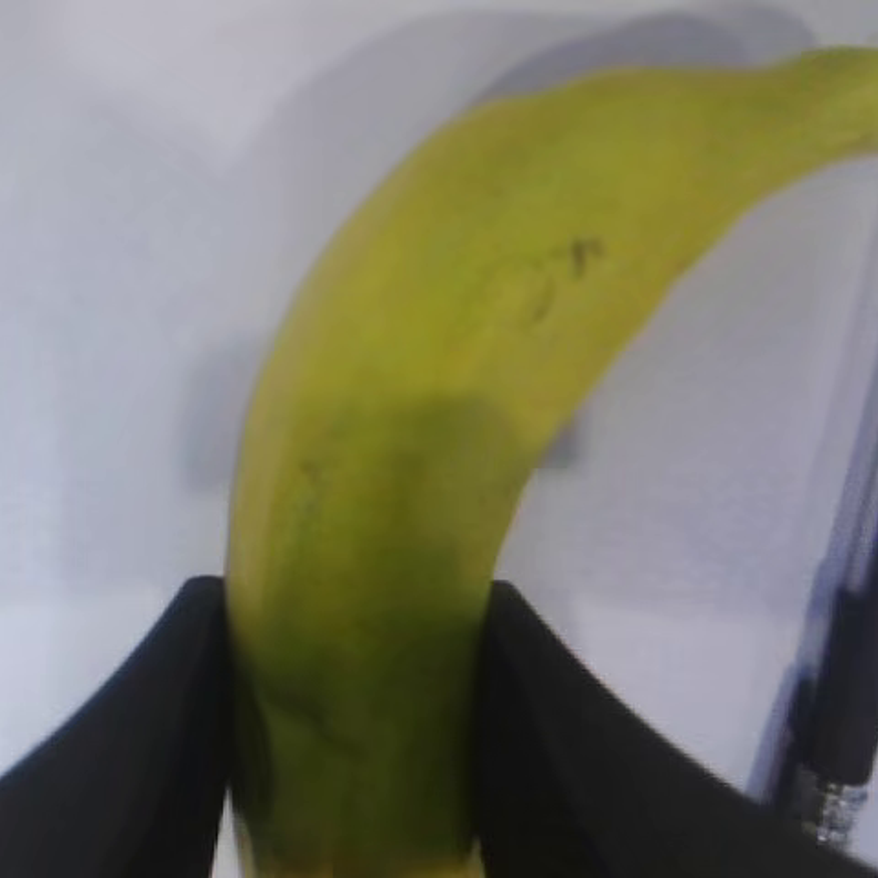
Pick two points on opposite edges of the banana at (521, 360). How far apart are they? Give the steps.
True size: about 10.0 cm
Edges: (245, 821), (696, 70)
Size in the image = sqrt((696 - 245)^2 + (821 - 70)^2) = 876 px
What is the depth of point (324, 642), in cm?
9.6
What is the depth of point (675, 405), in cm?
14.0
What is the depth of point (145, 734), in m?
0.081
